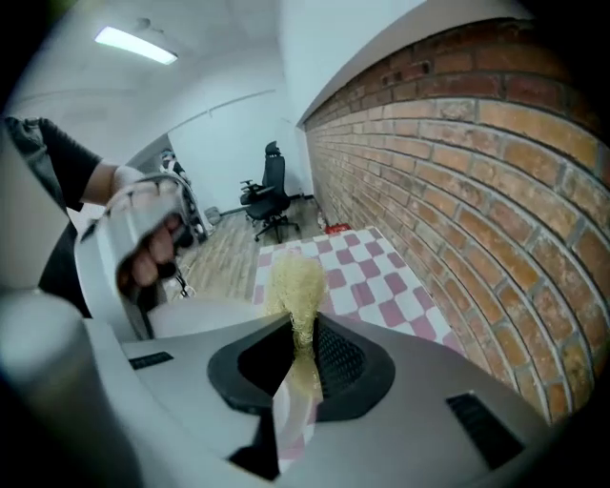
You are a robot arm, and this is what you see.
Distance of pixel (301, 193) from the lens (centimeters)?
Approximately 301.2 centimeters.

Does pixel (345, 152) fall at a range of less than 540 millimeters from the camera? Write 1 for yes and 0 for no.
0

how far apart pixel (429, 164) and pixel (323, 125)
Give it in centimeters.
Around 123.8 centimeters, point to point.

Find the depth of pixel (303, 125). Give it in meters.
Pixel (303, 125) sits about 2.171 meters away.

